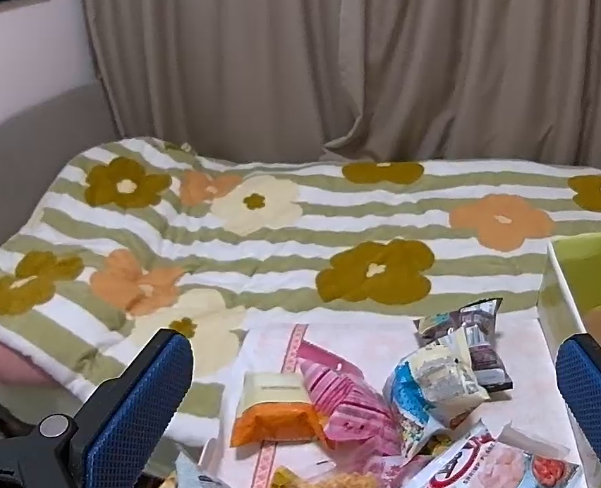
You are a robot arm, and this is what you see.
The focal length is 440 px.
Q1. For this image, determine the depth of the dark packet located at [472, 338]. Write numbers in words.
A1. Forty-six centimetres.

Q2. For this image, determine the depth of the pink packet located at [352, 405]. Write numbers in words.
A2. Thirty-nine centimetres.

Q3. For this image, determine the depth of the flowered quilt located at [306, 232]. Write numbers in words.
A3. One hundred nineteen centimetres.

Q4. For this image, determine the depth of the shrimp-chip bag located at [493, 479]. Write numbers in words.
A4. Twenty-nine centimetres.

